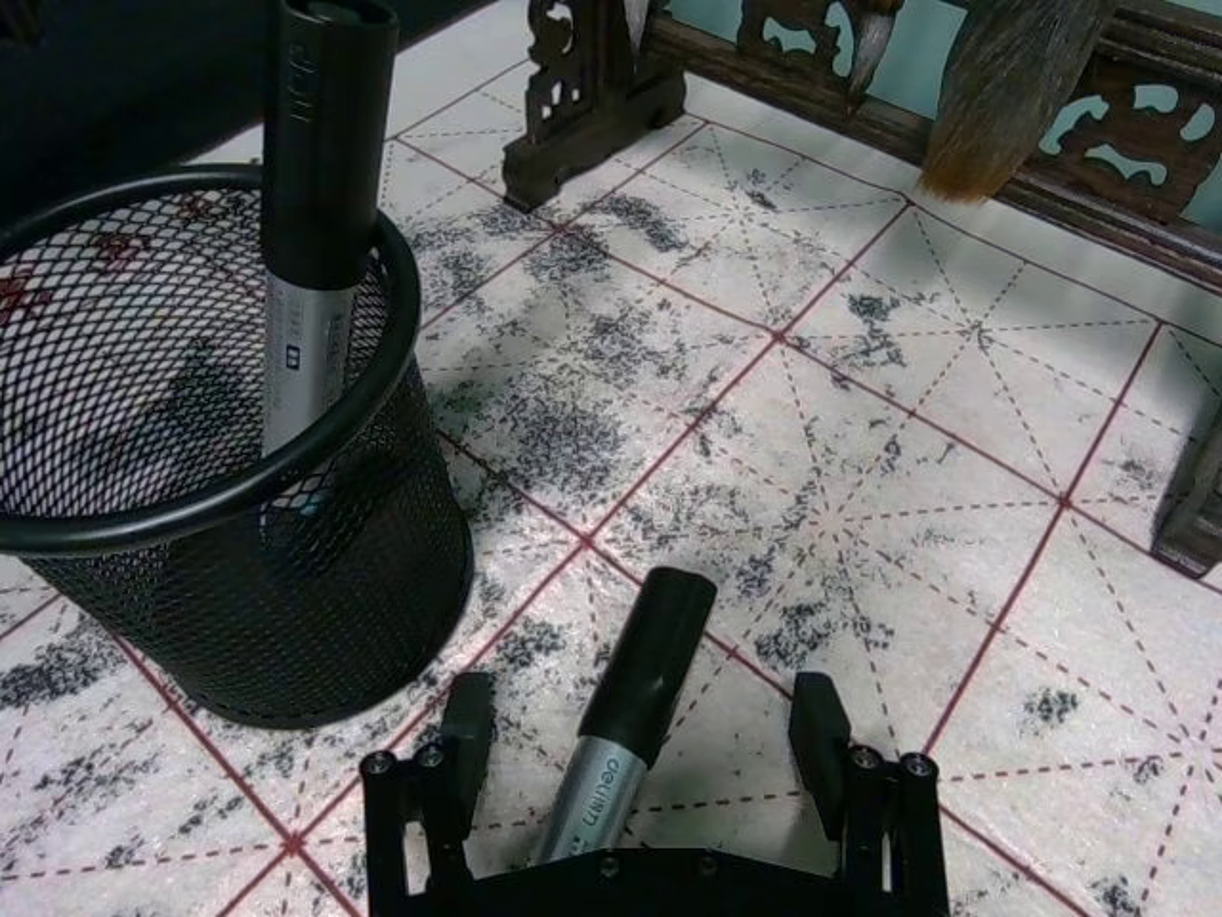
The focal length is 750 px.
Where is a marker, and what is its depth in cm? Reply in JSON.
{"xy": [631, 711], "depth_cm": 16.3}
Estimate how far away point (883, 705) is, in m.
0.18
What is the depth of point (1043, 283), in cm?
26.7
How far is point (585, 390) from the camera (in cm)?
23.6
